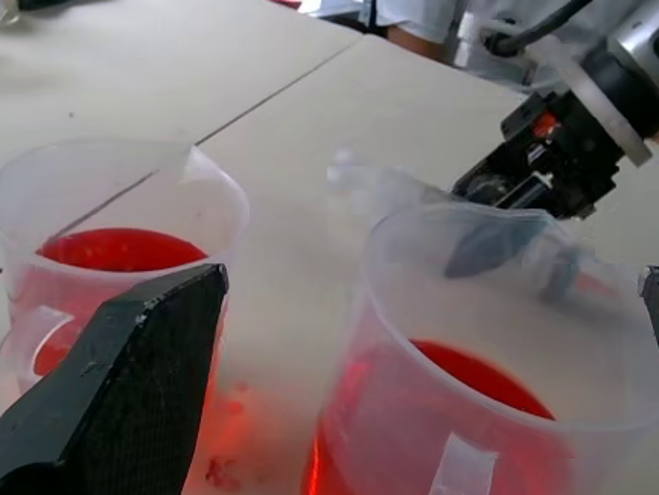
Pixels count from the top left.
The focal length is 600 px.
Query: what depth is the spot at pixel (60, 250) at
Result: 205 millimetres
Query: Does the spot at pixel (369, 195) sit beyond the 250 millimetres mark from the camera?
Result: Yes
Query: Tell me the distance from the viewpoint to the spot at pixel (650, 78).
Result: 265 millimetres
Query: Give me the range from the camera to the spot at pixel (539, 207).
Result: 293 millimetres
